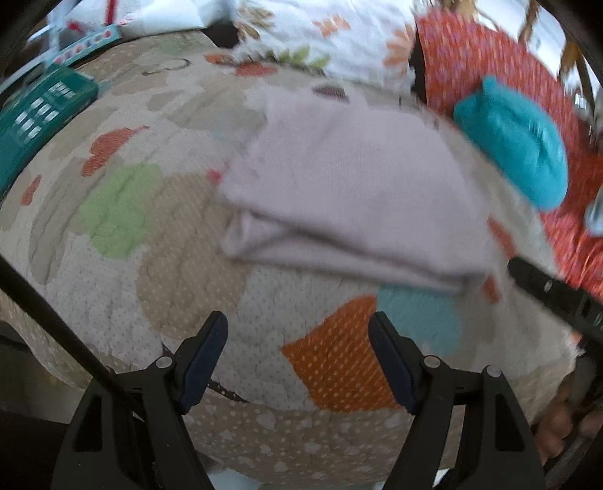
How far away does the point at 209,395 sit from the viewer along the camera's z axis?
11.7cm

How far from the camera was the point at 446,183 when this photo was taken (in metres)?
0.165

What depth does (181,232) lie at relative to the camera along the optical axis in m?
0.150

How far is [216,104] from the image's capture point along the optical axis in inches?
10.17

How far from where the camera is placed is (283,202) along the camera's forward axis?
141mm

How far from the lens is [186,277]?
0.454 ft

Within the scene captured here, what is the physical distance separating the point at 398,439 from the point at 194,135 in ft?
1.117

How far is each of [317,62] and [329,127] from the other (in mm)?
337

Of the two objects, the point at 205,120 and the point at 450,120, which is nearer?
the point at 205,120

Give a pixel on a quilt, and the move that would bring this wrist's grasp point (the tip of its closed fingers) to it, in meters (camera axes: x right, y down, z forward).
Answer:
(188, 271), offset (-0.072, -0.022, 0.010)

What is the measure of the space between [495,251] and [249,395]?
0.312 meters

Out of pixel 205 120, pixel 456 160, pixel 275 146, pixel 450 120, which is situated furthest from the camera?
pixel 450 120

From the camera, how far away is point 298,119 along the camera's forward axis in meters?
0.165

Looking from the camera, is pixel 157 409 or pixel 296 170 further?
pixel 296 170

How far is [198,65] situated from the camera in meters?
0.320

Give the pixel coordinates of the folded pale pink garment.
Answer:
(350,188)

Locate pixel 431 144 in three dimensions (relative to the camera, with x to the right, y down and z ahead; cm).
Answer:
(13.3, -10.8, 18.5)

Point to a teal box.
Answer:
(34,120)

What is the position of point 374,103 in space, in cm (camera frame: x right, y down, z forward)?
(14.0, -27.5, 34.6)

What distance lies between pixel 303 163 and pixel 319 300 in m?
0.094
